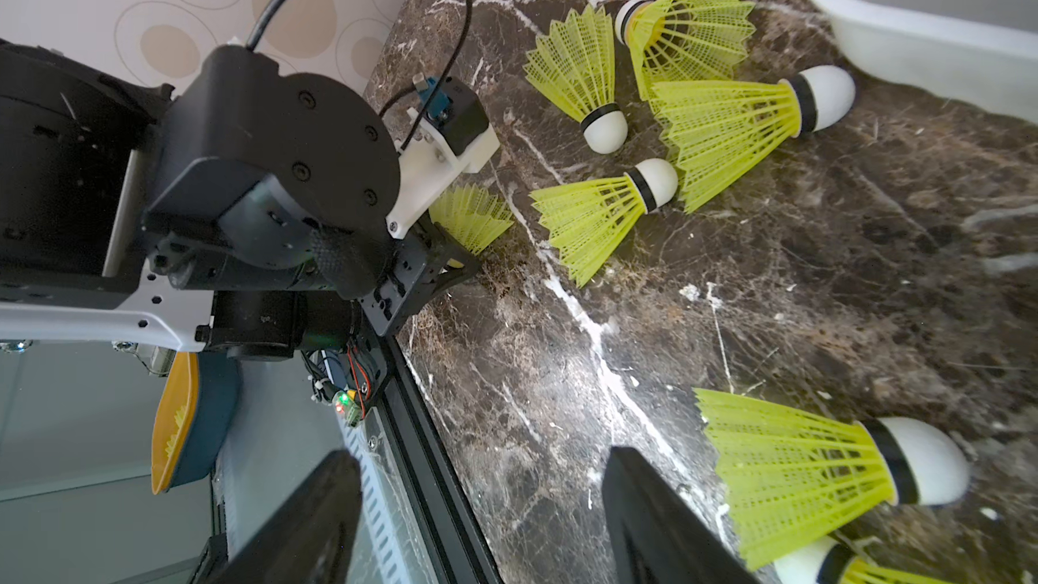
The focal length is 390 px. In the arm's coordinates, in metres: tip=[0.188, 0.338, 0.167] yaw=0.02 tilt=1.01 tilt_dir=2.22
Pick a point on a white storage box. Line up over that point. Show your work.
White storage box: at (888, 35)
Spot straight below the gripper: (687, 418)
Offset right in the image ≈ 0.100 m
Offset up in the image ≈ 0.124 m
Image right, in the arm's axes = (cos(yaw), sin(yaw)) = (cos(0.02), sin(0.02)) = (1.000, 0.020)
Image up, in the arm's axes = (-sin(yaw), cos(yaw)) = (-0.020, 1.000)
Move = offset right × image right + offset up × image up = 0.100 × (1.000, 0.020) + 0.124 × (-0.020, 1.000) = (0.098, 0.126) m
Goal = tip + move = (0.188, 0.338) + (0.098, 0.126) = (0.286, 0.464) m
Length of the move = √(0.098² + 0.126²) = 0.160 m
Lined up before moving (within 0.02 m)? 0.160 ≥ 0.02, so no
